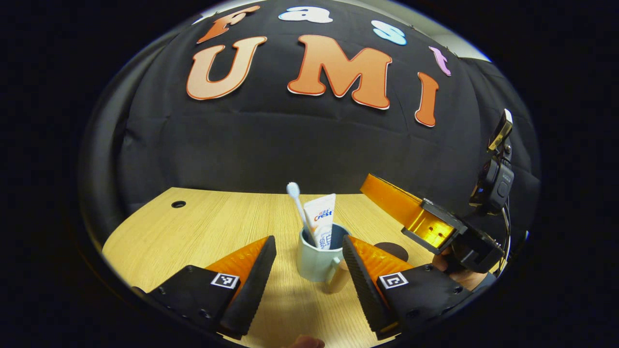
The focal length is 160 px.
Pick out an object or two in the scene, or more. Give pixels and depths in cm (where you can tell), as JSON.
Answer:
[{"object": "white toothbrush", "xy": [299, 206]}, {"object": "wooden desk", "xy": [218, 227], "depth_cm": 35.7}, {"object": "dark round coaster", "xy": [392, 251]}, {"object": "toothpaste tube", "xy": [322, 223], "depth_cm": 19.1}, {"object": "pale mug", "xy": [315, 261], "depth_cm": 20.0}]

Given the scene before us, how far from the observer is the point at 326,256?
0.191 m

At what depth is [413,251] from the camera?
0.299 m

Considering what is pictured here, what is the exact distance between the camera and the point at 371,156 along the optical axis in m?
0.590

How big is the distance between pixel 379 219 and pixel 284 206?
33.3 centimetres

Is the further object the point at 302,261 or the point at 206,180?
the point at 206,180

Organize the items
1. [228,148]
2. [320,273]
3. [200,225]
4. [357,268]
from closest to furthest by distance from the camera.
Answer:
[357,268] → [320,273] → [200,225] → [228,148]

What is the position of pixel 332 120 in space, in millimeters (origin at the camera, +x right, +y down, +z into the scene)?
(84, -228, 503)

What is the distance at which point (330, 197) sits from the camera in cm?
19.4

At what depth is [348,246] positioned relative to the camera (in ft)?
0.406

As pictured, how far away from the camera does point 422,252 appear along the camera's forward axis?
0.285 meters

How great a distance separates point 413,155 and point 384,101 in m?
0.331

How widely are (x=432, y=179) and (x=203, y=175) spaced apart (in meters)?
1.194

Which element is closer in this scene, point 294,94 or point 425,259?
point 425,259

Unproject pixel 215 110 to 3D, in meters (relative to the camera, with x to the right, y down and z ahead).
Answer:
(-0.319, -0.263, 0.413)

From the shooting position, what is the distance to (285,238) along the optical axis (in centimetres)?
36.4

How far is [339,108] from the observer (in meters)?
0.485

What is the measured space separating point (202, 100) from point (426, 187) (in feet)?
3.971
